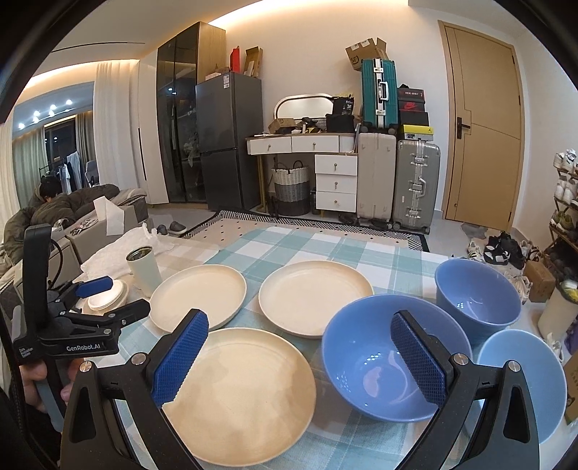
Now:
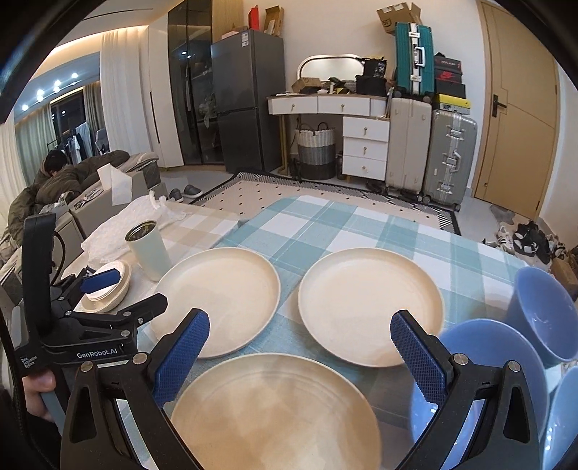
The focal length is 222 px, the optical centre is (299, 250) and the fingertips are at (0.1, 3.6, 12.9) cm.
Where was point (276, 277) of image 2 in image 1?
[245, 283]
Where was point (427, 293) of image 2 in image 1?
[363, 290]
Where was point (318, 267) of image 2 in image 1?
[275, 276]
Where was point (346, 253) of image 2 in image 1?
[298, 265]
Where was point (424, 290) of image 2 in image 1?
[361, 288]
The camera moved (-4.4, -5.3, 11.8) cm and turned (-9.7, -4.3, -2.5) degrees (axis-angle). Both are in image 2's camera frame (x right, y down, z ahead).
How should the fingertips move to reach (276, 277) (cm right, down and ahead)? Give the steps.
Match in image 1: (245, 283)
Lens distortion: small
Corrected for the turn = (245, 283) rotated by (9.7, 4.3, 2.5) degrees = (262, 243)
Disparity in y = 243 - 277 = -34 px
Pixels from centre = 243 - 250 = -7 px
Depth = (focal length * move down - pixels from centre * move ahead) / disparity = (222 * (-5.3) - (-7) * 11.8) / (-34) = (-1176.6 - (-82.6)) / (-34) = -1094 / (-34) = 32.2 cm
Right of the camera = (x - centre x) * depth / focal length = (276 - 299) * 32.2 / 222 = -3.3 cm
Down from the camera = (y - centre y) * depth / focal length = (277 - 250) * 32.2 / 222 = 3.9 cm
From the fingertips = (right, down, depth) - fingertips = (-3.3, 3.9, 32.2) - (0.1, 3.6, 12.9) = (-3.4, 0.3, 19.3) cm
Between the fingers? no
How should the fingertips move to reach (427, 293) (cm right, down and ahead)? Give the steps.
Match in image 1: (363, 290)
Lens distortion: too large to triangulate
Estimated depth ≈ 30.3 cm
Right of the camera ≈ 20.2 cm
Down from the camera ≈ 6.8 cm
From the fingertips = (right, down, depth) - fingertips = (20.2, 6.8, 30.3) - (0.1, 3.6, 12.9) = (20.1, 3.2, 17.4) cm
Between the fingers? no
